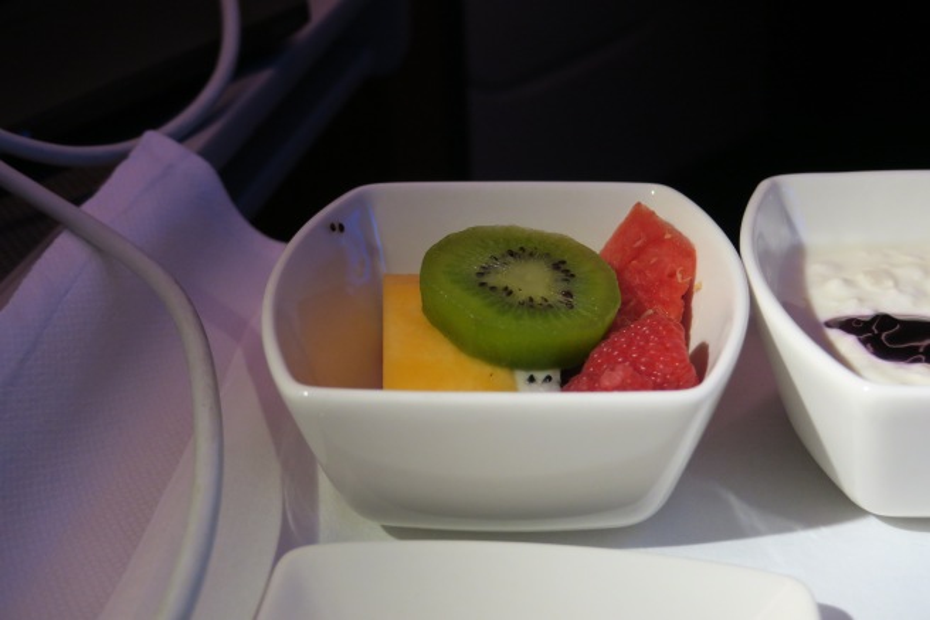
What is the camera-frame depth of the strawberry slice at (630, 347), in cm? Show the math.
Opposite edges: (564, 386), (698, 383)
Physical span parallel to the image plane ~ 2.8 cm
Apparent span = sqrt((698 - 564)**2 + (386 - 383)**2) = 134 px
Focal length ~ 1040 px
Distance = focal length * physical span / apparent span = 1040 * 2.8 / 134 = 21.7 cm
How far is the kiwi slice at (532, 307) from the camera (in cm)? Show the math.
Opposite edges: (420, 297), (620, 297)
Physical span parallel to the image plane ~ 4.6 cm
Apparent span = 620 - 420 = 200 px
Distance = focal length * physical span / apparent span = 1040 * 4.6 / 200 = 23.9 cm
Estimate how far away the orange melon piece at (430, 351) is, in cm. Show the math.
Opposite edges: (382, 376), (515, 376)
Physical span parallel to the image plane ~ 3.0 cm
Apparent span = 515 - 382 = 133 px
Distance = focal length * physical span / apparent span = 1040 * 3.0 / 133 = 23.5 cm
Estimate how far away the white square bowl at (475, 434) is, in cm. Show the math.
Opposite edges: (261, 337), (744, 337)
Physical span parallel to the image plane ~ 9.8 cm
Apparent span = 744 - 261 = 483 px
Distance = focal length * physical span / apparent span = 1040 * 9.8 / 483 = 21.1 cm
